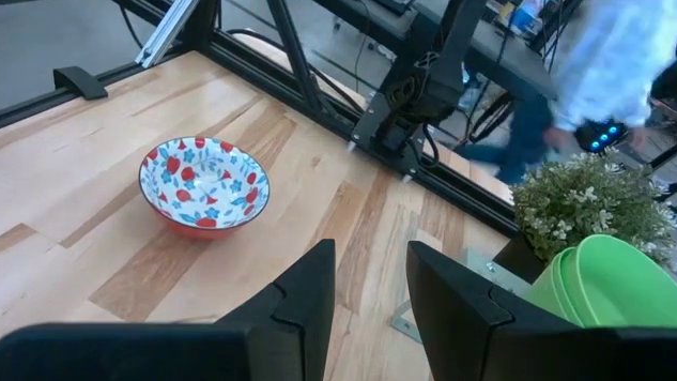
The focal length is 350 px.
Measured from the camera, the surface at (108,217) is 12.7 in away.
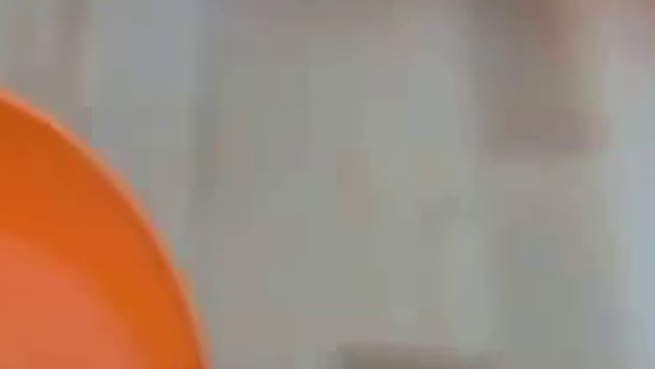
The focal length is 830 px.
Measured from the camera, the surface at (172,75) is 11.3 in away.
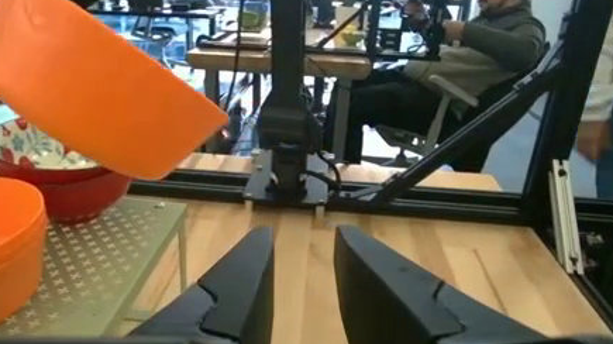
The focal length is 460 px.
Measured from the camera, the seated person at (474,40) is 75.4 in away.
